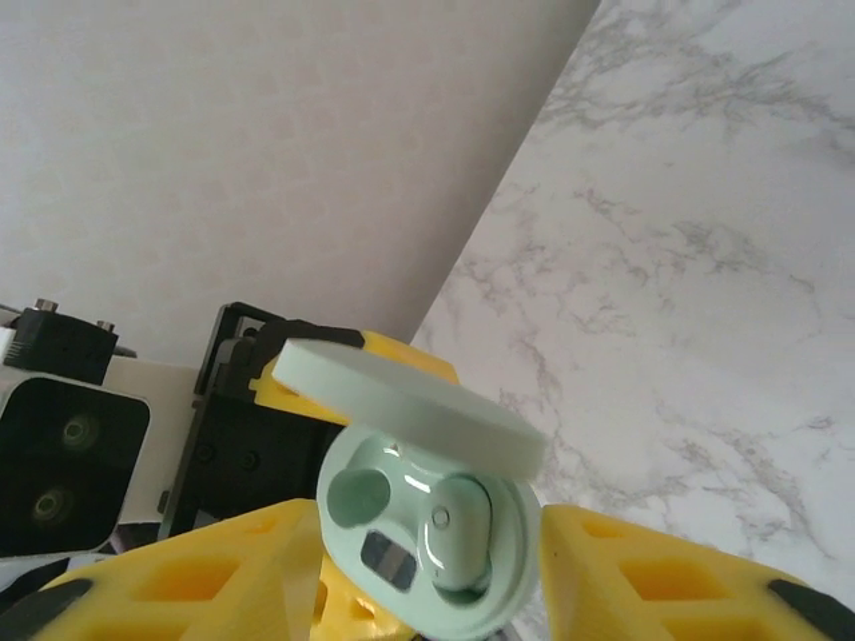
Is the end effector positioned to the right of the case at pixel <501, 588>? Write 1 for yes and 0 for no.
0

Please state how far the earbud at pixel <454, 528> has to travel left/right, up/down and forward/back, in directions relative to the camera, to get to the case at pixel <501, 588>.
0.9 cm to the right, 1.1 cm down, 0.3 cm back

